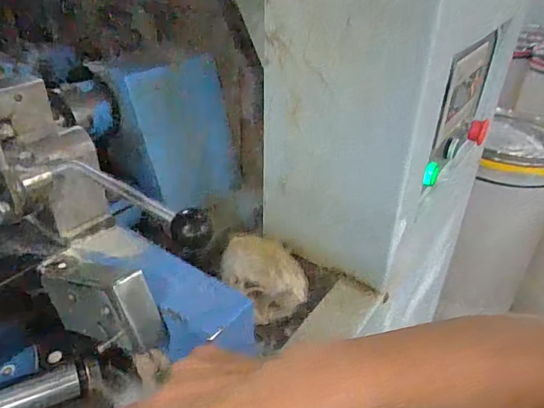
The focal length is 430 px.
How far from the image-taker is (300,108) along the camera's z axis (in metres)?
0.424

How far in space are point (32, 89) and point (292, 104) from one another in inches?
9.15

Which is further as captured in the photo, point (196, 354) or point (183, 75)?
point (183, 75)

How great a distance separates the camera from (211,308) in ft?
1.040

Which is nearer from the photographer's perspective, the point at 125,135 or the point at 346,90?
the point at 346,90

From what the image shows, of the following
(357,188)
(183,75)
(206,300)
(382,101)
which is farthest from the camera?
(183,75)

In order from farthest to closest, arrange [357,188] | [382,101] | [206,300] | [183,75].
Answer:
[183,75] > [357,188] > [382,101] > [206,300]

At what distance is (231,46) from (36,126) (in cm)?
23.8

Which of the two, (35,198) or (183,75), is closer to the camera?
(35,198)

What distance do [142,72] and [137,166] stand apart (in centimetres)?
9.8

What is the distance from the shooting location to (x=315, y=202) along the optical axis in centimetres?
46.0

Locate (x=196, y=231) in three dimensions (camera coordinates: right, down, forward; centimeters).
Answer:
(-5.0, 1.8, 28.4)

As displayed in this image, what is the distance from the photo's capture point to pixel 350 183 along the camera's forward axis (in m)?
0.426

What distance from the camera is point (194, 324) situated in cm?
30.4

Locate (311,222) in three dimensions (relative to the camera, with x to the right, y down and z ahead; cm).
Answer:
(4.4, 2.1, 47.2)

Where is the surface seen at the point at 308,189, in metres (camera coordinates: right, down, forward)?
(0.039, -0.015, 0.460)

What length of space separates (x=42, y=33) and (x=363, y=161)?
1.411ft

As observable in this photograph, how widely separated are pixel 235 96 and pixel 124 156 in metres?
0.153

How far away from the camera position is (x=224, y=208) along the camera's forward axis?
532mm

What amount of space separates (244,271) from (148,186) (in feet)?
0.474

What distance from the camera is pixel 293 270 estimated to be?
17.49 inches

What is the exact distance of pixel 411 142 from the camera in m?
0.379

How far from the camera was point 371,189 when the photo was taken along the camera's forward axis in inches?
16.27
